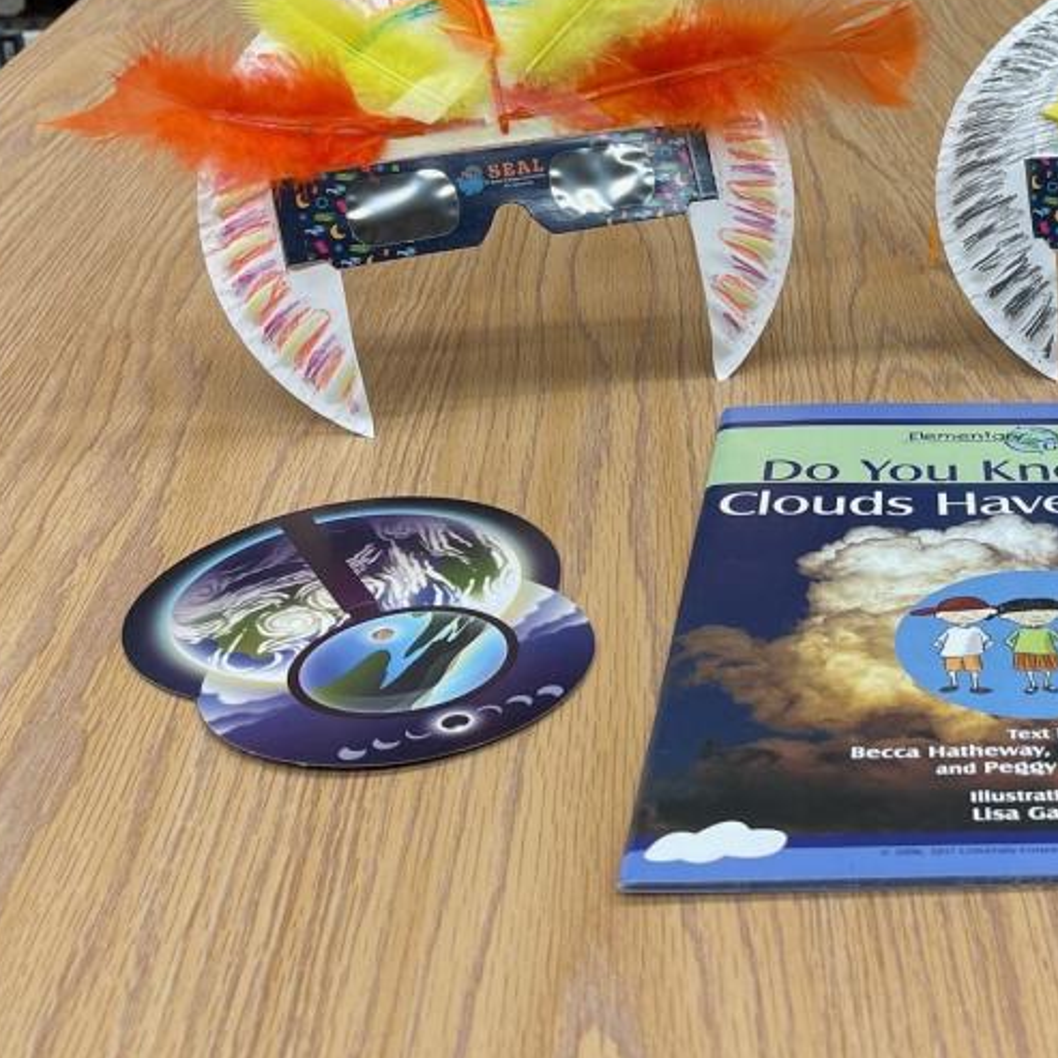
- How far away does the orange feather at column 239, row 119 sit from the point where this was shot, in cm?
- 90 cm
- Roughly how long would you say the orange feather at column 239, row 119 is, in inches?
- 5 in
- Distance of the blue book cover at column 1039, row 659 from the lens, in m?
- 0.77 m
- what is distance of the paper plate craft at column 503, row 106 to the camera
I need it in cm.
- 92 cm
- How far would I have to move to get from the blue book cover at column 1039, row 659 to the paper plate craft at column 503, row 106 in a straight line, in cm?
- 30 cm
